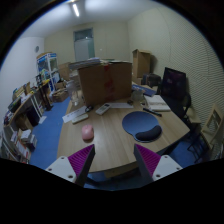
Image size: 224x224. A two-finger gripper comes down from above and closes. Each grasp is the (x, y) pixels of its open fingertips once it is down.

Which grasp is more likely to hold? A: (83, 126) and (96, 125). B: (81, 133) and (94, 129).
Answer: B

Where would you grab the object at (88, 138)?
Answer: [[81, 134], [95, 131]]

